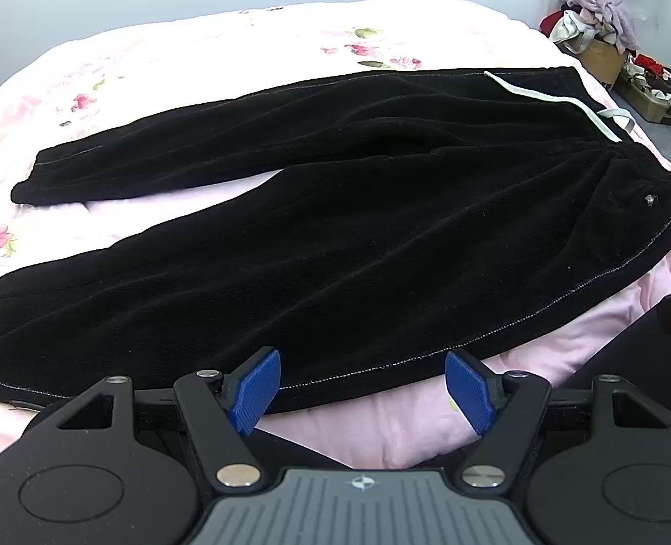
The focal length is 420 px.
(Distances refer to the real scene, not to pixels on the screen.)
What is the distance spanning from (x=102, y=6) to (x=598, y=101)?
86.90 inches

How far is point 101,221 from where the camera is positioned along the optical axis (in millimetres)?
352

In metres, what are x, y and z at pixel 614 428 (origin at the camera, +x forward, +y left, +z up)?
(0.064, -0.054, -0.032)

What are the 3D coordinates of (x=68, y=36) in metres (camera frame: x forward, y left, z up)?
(1.627, 1.469, 1.239)

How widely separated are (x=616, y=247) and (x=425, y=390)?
0.222 metres

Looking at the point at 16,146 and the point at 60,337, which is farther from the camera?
the point at 16,146

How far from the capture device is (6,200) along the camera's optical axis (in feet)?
1.303

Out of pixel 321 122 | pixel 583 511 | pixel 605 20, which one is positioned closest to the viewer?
pixel 583 511

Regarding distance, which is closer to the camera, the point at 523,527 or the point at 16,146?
the point at 523,527

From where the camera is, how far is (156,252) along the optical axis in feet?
1.063

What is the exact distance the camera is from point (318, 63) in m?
0.535

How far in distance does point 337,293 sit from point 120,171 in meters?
0.285

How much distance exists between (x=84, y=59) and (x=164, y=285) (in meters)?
0.778

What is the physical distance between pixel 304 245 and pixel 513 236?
17.2cm

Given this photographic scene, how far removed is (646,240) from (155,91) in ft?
2.119

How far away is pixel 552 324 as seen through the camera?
29.6cm

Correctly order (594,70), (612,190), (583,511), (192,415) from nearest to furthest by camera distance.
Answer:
(583,511) < (192,415) < (612,190) < (594,70)

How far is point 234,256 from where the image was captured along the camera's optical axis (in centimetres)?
32.4

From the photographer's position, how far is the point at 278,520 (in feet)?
0.171

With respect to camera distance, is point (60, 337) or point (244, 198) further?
point (244, 198)

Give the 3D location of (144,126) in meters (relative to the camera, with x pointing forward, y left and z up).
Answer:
(0.444, 0.234, 0.173)

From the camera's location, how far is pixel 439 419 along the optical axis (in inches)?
10.11

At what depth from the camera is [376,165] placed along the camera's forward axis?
1.206 ft
